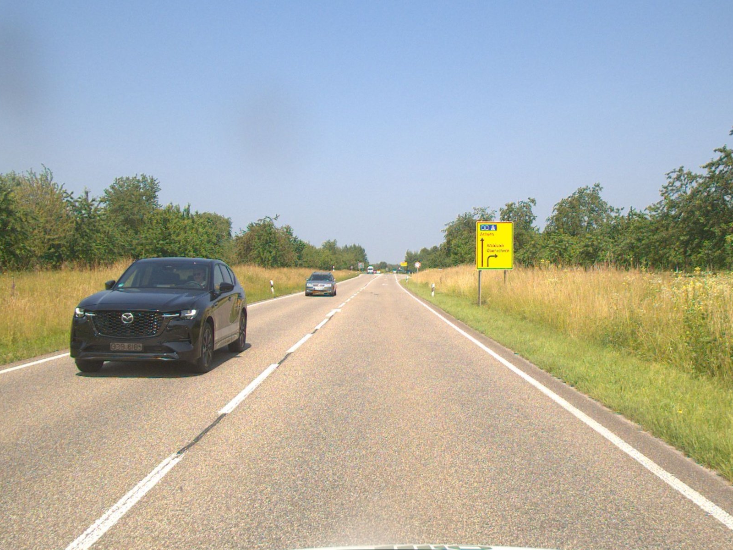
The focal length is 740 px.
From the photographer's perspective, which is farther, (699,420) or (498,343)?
(498,343)

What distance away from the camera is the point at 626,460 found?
6184mm

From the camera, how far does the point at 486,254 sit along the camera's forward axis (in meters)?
33.9

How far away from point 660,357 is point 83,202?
53702 mm

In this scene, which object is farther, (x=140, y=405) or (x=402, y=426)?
(x=140, y=405)

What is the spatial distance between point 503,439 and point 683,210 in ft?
116

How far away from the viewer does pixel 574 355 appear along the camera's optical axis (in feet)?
42.4

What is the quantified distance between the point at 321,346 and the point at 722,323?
25.0 ft

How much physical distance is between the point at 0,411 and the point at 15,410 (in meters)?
0.16

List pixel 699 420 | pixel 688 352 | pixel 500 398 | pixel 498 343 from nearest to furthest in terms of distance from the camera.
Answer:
1. pixel 699 420
2. pixel 500 398
3. pixel 688 352
4. pixel 498 343

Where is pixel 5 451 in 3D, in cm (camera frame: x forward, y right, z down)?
(643, -307, 144)

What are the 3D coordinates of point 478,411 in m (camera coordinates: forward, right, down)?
(8.29, 1.26, 1.47)

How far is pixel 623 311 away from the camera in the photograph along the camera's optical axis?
1548 centimetres

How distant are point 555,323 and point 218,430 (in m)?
14.3

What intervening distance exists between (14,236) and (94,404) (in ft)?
132

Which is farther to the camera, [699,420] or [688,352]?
[688,352]

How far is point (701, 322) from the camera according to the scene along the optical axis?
1130 centimetres

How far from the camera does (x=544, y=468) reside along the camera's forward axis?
5.94 m

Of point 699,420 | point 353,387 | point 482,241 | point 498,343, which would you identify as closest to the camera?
point 699,420

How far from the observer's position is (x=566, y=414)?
324 inches

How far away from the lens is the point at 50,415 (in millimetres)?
8051

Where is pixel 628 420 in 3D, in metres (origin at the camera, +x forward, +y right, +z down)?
(7.89, 2.83, 1.50)

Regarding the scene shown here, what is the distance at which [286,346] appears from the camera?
15022 millimetres
